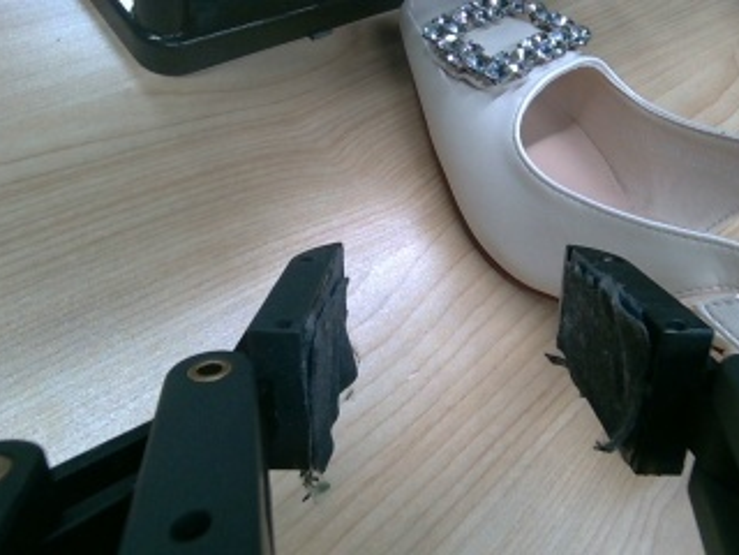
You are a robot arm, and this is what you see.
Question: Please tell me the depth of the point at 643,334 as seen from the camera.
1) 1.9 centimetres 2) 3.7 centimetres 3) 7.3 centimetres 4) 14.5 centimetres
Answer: 3

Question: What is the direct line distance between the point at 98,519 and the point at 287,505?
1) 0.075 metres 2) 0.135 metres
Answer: 1

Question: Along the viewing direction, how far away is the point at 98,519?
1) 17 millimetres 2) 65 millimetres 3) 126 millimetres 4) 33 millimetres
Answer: 2

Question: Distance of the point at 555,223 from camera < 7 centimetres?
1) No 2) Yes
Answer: 1

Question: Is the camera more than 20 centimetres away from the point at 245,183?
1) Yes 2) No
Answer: 2

